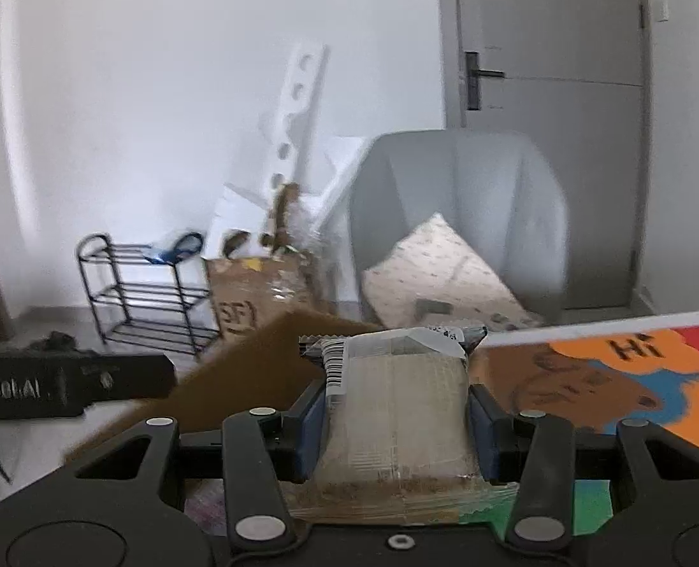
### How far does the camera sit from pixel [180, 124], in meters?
1.842

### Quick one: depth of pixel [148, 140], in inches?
74.1

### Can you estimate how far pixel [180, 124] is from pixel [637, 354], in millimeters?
1895

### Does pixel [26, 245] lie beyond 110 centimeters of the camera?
Yes.

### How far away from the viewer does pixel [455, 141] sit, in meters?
1.031

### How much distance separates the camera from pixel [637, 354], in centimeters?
41.1

